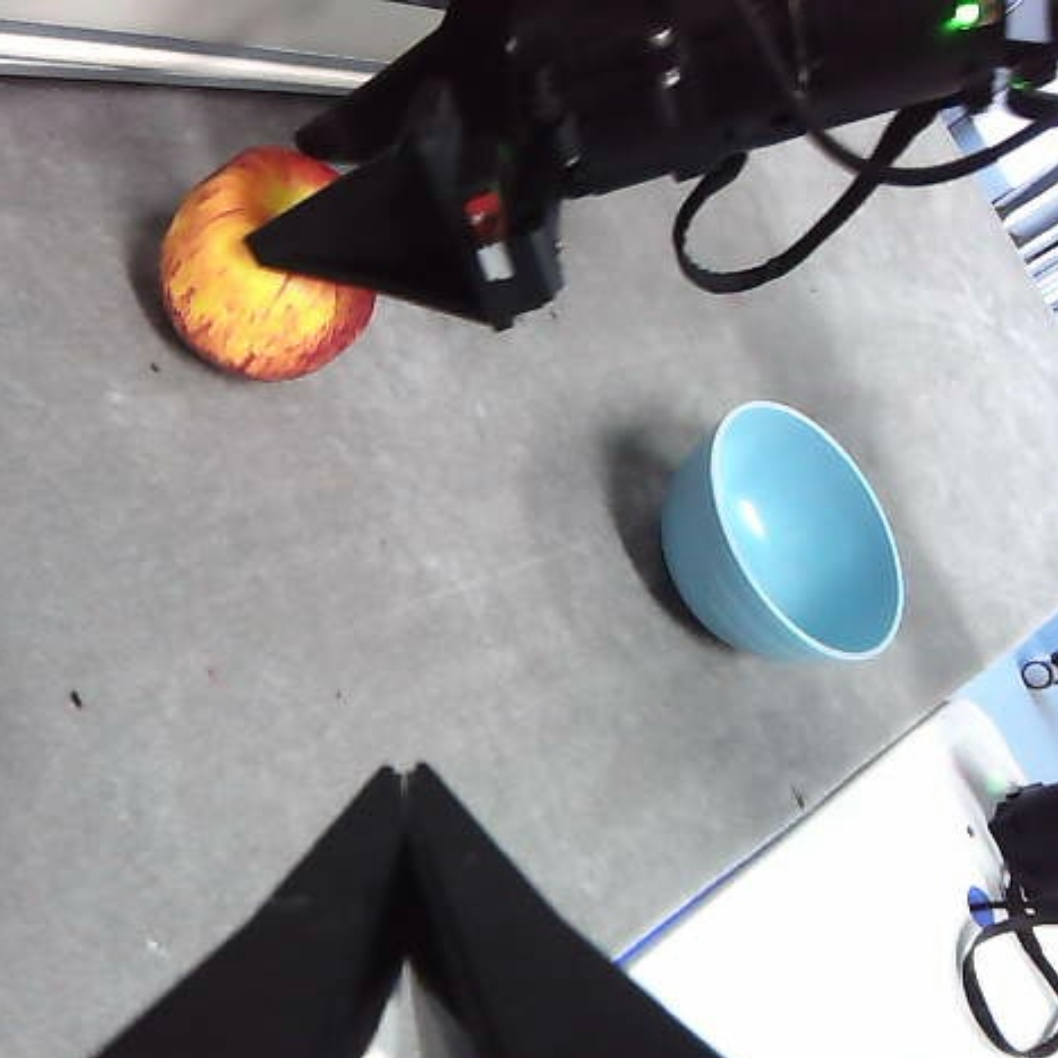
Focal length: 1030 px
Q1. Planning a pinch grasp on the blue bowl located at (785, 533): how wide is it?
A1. 11.5 cm

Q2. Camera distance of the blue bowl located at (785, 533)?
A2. 50.8 cm

